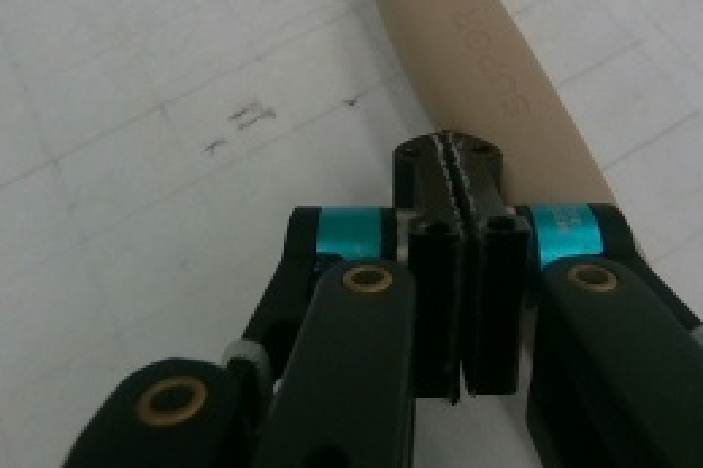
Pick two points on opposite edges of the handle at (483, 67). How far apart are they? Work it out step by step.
Real size: about 2.0 cm
Opposite edges: (423, 104), (525, 43)
Size in the image = sqrt((525 - 423)^2 + (104 - 43)^2) = 119 px
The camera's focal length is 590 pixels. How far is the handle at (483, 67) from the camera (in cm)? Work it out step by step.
Distance from the camera = focal length * real size / size in the image = 590 * 2.0 / 119 = 9.9 cm
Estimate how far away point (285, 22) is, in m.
0.131
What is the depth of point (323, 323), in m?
0.061
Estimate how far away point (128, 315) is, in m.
0.109
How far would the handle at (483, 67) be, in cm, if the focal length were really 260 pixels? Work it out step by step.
Distance from the camera = focal length * real size / size in the image = 260 * 2.0 / 119 = 4.4 cm
